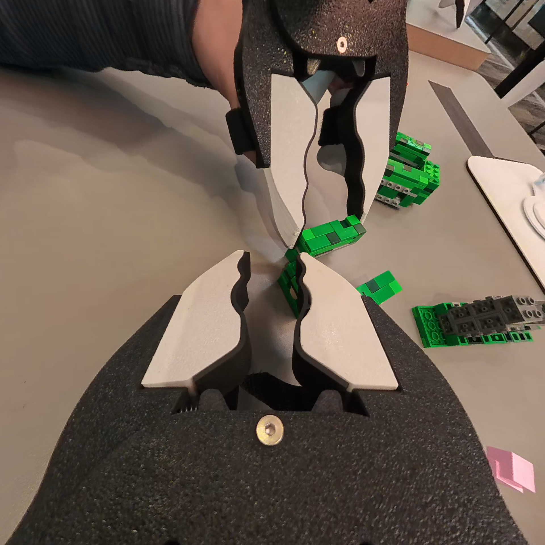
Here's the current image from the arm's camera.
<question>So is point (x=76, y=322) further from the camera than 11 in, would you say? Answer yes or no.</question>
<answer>No.</answer>
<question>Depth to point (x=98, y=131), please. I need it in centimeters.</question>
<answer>Approximately 18.2 cm.</answer>
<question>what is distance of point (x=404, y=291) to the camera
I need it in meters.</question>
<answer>It's 0.195 m away.</answer>
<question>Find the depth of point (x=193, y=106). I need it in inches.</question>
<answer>Looks like 8.7 in.</answer>
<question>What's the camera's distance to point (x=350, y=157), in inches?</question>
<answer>The camera is 6.0 in from point (x=350, y=157).</answer>
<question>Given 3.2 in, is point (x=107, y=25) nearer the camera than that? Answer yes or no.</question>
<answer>No.</answer>
